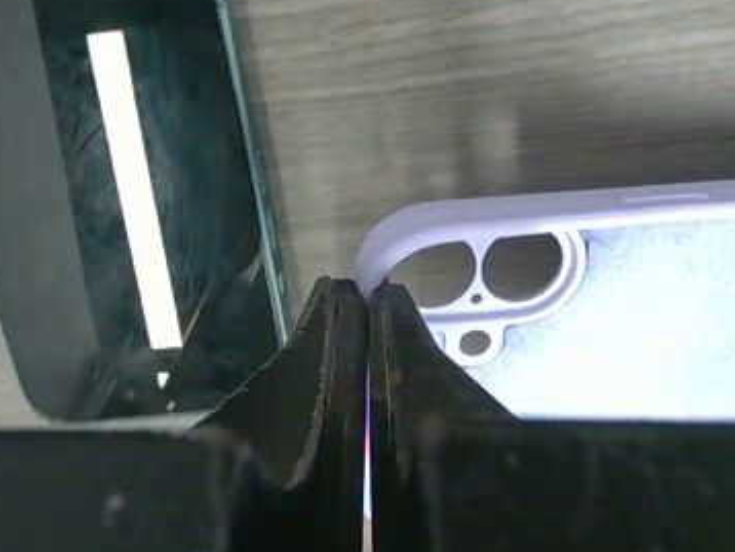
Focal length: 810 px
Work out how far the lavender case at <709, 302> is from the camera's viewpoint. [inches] 6.5 inches, roughly.
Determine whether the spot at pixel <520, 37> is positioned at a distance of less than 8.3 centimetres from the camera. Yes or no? No
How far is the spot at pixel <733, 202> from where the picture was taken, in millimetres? 147 millimetres.
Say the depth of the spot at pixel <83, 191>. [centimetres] Close to 18.5 centimetres.
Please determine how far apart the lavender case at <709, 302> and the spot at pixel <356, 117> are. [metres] Around 0.086 metres, point to point.
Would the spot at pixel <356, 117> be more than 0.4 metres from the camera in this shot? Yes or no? No
